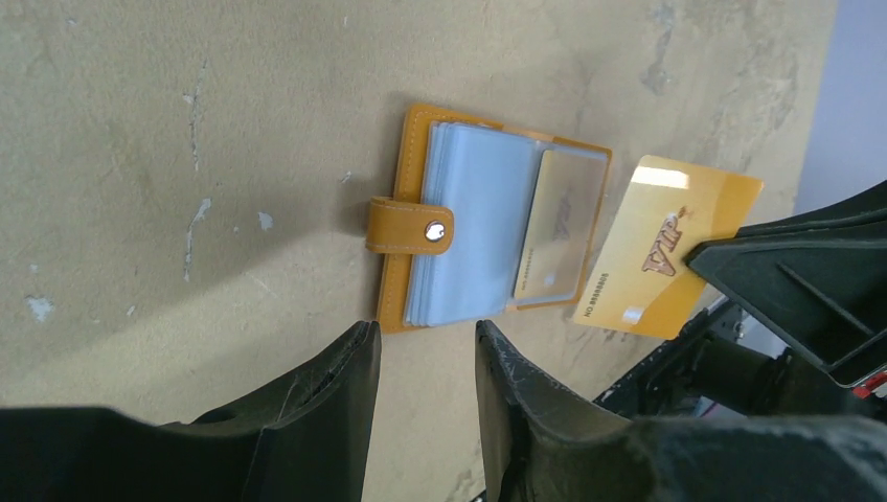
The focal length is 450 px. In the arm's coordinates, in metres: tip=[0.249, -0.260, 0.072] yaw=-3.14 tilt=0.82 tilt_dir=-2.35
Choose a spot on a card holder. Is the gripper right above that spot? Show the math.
Card holder: pixel (477, 225)
Spot straight below the gripper: (342, 278)
Gap right in the image: about 0.064 m
Gap up in the image: about 0.019 m
Image right, in the arm's axes = (cos(yaw), sin(yaw)) = (cos(-3.14), sin(-3.14)) = (-1.000, -0.002)
Image up, in the arm's axes = (-sin(yaw), cos(yaw)) = (0.002, -1.000)
Move = gap right * image right + gap up * image up = 0.064 * (-1.000, -0.002) + 0.019 * (0.002, -1.000) = (-0.064, -0.019) m
New position = tip + move = (0.249, -0.260) + (-0.064, -0.019) = (0.185, -0.279) m
Distance to move = sqrt((-0.064)^2 + (-0.019)^2) = 0.067 m
Lined up (within 0.02 m)? 0.067 >= 0.02, so no
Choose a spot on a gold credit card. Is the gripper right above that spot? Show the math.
Gold credit card: pixel (659, 246)
Spot straight below the gripper: (342, 278)
Gap right in the image: about 0.113 m
Gap up in the image: about 0.015 m
Image right, in the arm's axes = (cos(yaw), sin(yaw)) = (cos(-3.14), sin(-3.14)) = (-1.000, -0.002)
Image up, in the arm's axes = (-sin(yaw), cos(yaw)) = (0.002, -1.000)
Move = gap right * image right + gap up * image up = 0.113 * (-1.000, -0.002) + 0.015 * (0.002, -1.000) = (-0.113, -0.015) m
New position = tip + move = (0.249, -0.260) + (-0.113, -0.015) = (0.136, -0.275) m
Distance to move = sqrt((-0.113)^2 + (-0.015)^2) = 0.114 m
Lined up (within 0.02 m)? 0.114 >= 0.02, so no
